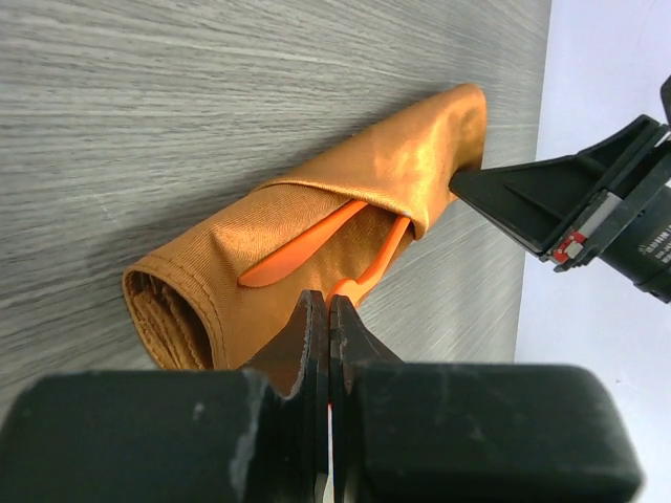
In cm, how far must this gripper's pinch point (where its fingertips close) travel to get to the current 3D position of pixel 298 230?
3.0

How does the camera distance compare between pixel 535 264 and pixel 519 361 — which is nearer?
pixel 535 264

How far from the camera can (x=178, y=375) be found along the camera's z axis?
0.034 metres

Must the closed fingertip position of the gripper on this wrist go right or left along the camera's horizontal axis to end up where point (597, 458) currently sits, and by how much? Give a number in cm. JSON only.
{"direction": "right", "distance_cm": 2.2}

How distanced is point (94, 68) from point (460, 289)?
0.331 metres

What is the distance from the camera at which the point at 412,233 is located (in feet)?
0.794

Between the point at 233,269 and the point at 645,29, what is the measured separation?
0.593 meters

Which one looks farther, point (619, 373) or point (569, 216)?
point (619, 373)

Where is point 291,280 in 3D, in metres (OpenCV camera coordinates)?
(-0.018, 0.011, 0.167)

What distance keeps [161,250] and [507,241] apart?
44.8cm

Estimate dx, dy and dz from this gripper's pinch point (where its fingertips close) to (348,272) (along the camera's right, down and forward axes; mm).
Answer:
(9, -9, 50)

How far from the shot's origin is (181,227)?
139mm

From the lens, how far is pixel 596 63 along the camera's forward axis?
1.688 ft

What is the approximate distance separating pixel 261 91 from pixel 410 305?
18.7 cm

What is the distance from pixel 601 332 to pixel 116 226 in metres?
0.653

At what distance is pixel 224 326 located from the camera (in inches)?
5.05

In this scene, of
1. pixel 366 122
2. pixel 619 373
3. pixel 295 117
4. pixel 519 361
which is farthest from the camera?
pixel 519 361

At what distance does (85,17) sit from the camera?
0.108 m

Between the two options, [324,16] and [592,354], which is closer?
[324,16]

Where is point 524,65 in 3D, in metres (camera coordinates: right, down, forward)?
(0.203, -0.203, 0.440)

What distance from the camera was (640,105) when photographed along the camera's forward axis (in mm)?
499

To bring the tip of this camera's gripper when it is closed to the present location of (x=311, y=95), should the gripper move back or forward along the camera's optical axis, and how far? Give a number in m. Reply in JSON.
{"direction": "forward", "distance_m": 0.032}

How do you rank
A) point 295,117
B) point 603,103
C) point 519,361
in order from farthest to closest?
point 519,361
point 603,103
point 295,117

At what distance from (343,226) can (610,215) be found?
6.29 inches

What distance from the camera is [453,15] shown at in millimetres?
284

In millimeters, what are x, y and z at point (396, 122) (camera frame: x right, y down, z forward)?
(32, -70, 218)

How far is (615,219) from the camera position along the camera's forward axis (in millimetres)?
232
